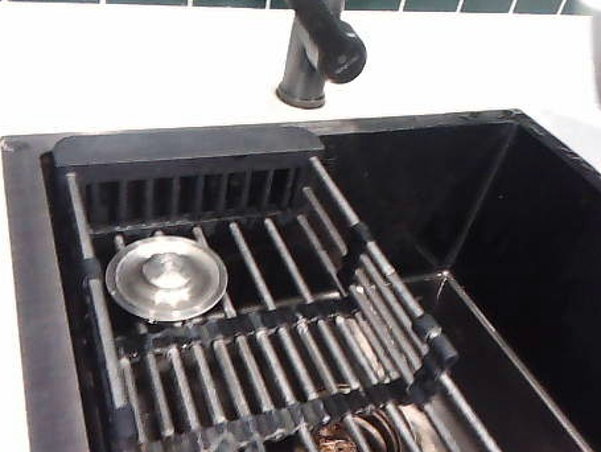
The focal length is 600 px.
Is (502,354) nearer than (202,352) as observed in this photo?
No

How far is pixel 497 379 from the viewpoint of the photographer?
2.025ft

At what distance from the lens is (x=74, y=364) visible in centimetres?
30.2

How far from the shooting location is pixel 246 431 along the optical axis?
0.365 meters

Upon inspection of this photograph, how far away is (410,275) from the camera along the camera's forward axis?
702mm

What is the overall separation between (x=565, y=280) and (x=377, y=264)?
252mm

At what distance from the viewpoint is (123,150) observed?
44.6 cm

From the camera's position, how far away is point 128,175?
44.5cm

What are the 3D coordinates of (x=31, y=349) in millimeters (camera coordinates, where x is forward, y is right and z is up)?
(302, -135, -62)

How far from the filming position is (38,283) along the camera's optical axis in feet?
1.103

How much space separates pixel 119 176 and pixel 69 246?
0.073 m

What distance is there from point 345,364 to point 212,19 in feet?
1.121

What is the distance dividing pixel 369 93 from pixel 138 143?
0.264m

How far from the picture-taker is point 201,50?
573mm

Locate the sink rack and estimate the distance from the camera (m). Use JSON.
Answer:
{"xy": [262, 354], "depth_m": 0.427}

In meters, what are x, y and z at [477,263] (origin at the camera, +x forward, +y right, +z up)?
(0.678, 0.200, -0.042)

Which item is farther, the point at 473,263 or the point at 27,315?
the point at 473,263

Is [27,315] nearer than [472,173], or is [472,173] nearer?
[27,315]
